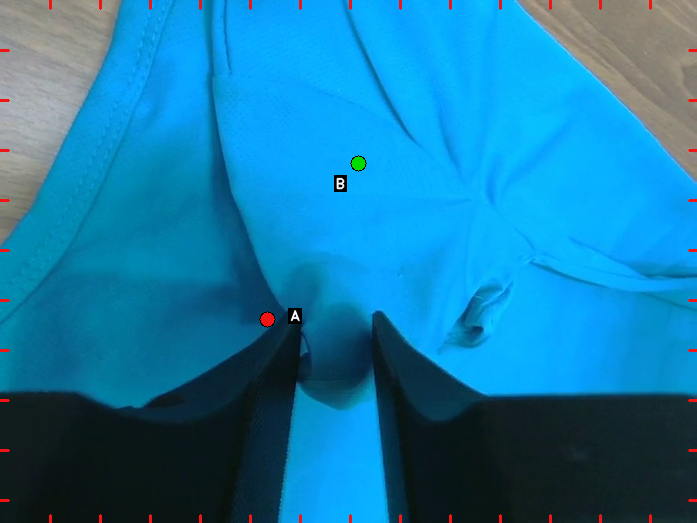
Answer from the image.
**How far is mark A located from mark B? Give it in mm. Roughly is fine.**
73

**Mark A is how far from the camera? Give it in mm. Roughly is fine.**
170

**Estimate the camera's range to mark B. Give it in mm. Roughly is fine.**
175

